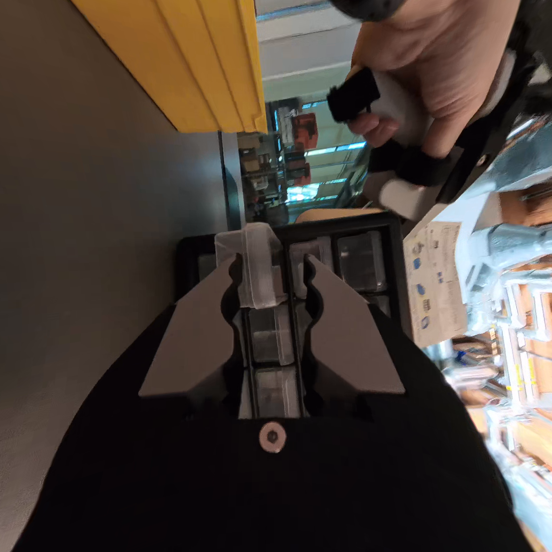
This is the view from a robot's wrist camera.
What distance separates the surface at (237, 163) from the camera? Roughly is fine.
23 inches, roughly.
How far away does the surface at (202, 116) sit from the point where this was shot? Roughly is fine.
It's roughly 9 inches from the lens.
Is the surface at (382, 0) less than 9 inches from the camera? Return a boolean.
True
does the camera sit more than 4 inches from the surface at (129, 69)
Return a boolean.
True
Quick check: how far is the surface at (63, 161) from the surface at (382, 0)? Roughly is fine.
It's about 7 inches.
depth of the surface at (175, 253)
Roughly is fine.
Close to 9 inches.
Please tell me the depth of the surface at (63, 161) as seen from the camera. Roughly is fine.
5 inches.
